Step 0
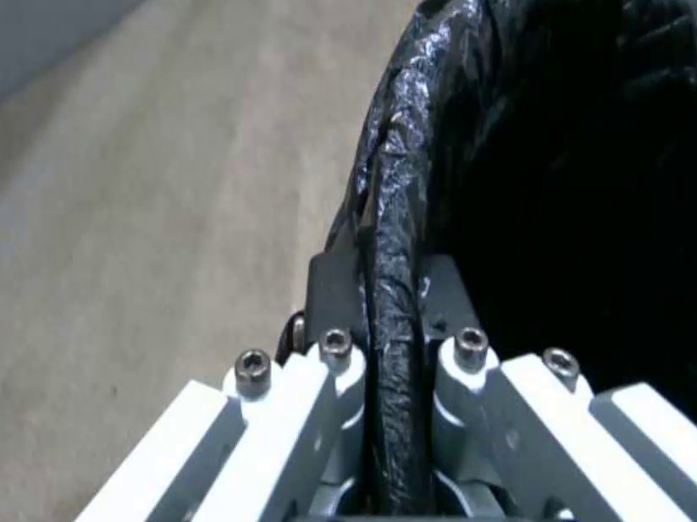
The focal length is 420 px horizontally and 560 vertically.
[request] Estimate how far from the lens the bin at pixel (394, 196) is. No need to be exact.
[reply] 107 mm or so.
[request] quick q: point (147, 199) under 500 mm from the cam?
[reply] no
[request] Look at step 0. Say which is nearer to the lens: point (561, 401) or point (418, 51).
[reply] Closer: point (561, 401)
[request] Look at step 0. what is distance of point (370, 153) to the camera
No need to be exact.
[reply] It's about 123 mm away.
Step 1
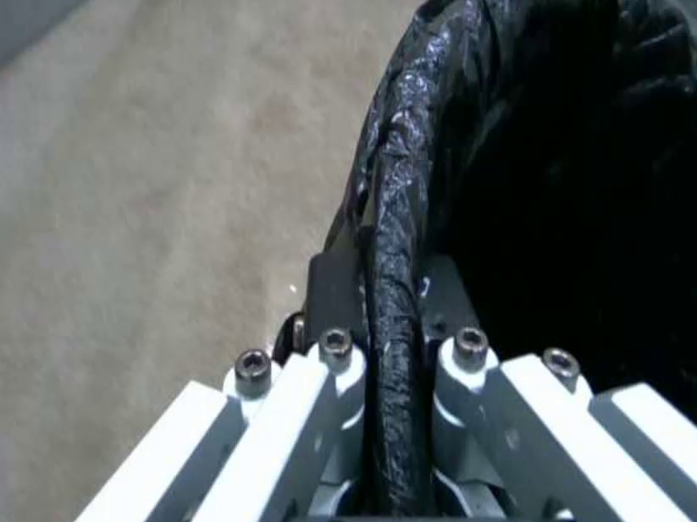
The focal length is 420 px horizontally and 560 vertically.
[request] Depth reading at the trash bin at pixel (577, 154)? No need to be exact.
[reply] Its depth is about 189 mm.
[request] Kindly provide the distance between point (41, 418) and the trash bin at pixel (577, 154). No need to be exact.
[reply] Close to 492 mm.
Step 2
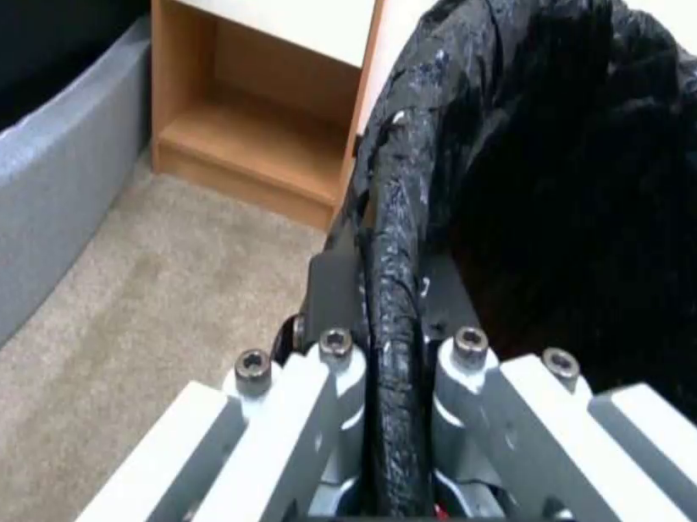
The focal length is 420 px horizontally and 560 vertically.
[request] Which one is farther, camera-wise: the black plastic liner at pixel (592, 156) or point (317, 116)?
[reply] Point (317, 116) is further.
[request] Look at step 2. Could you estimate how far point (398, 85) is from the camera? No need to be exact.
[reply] It's about 123 mm away.
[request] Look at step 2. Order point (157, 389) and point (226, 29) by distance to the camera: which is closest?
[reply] I'd say point (157, 389).
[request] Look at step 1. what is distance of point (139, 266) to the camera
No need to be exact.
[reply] 524 mm from the camera.
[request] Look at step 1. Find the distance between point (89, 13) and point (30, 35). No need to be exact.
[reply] Approximately 125 mm.
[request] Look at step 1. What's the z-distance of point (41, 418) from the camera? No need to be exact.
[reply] Maybe 408 mm.
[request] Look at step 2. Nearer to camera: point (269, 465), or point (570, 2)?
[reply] Point (269, 465) is closest.
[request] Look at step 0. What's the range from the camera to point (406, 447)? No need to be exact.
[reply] Roughly 89 mm from the viewpoint.
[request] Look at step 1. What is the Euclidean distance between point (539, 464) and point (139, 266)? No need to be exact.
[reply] The distance is about 546 mm.
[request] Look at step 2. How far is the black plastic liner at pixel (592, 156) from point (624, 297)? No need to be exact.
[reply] That's roughly 65 mm.
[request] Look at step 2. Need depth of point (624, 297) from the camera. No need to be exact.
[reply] Close to 219 mm.
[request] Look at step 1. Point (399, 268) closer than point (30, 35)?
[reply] yes
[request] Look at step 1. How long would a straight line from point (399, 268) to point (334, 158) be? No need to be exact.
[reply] Straight line: 648 mm.
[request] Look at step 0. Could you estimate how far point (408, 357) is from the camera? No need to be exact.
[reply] Maybe 94 mm.
